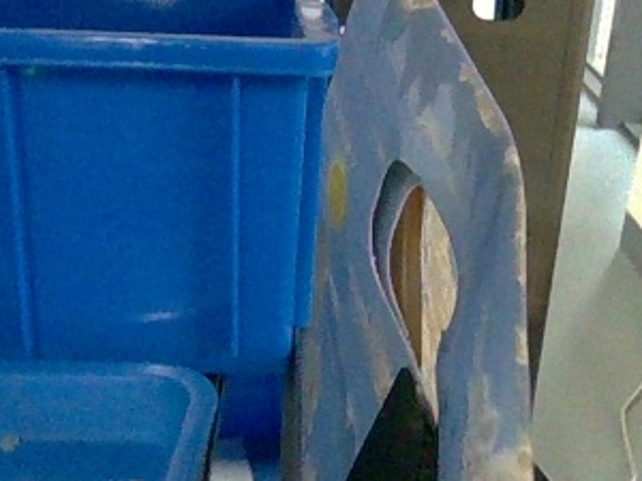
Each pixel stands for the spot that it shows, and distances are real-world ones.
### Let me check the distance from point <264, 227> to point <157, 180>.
5.4 cm

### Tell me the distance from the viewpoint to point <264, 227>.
40.3 cm

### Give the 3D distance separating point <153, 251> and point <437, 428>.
33.3 cm

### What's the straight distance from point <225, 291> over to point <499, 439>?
34.7 cm

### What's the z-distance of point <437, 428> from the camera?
8.4 cm

